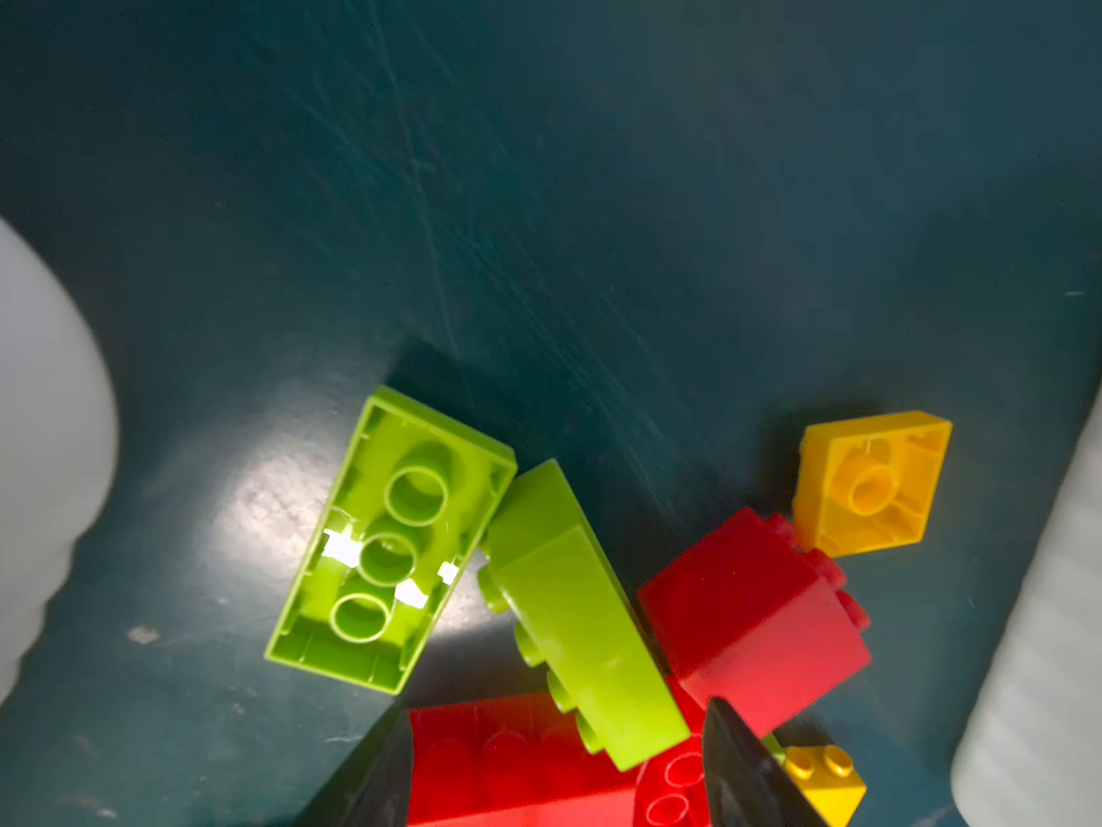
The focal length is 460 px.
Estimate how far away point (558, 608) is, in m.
0.094
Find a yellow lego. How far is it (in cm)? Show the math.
Pixel: (869, 472)
Opposite edges: (865, 417), (882, 548)
Apparent size = √((882 - 865)² + (548 - 417)²) = 132 px
Real size ≈ 3.2 cm
Distance = focal length × real size / apparent size = 460 × 3.2 / 132 = 11.2 cm
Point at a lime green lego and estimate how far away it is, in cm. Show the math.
Pixel: (423, 477)
Opposite edges: (325, 675), (450, 418)
Apparent size = √((450 - 325)² + (675 - 418)²) = 286 px
Real size ≈ 6.5 cm
Distance = focal length × real size / apparent size = 460 × 6.5 / 286 = 10.5 cm
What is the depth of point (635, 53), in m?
0.087
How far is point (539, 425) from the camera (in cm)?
11.1
